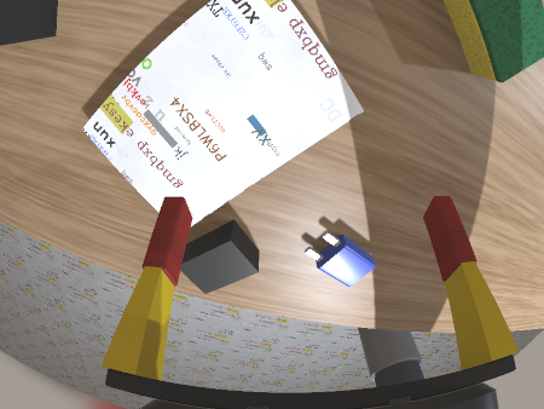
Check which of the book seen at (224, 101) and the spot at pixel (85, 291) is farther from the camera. the spot at pixel (85, 291)
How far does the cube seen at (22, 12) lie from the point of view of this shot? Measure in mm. approximately 112 millimetres
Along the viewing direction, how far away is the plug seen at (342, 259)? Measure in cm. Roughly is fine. approximately 25 centimetres
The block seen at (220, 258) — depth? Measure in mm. approximately 233 millimetres
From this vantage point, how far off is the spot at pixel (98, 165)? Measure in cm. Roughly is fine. approximately 22 centimetres
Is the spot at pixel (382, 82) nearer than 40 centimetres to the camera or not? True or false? true
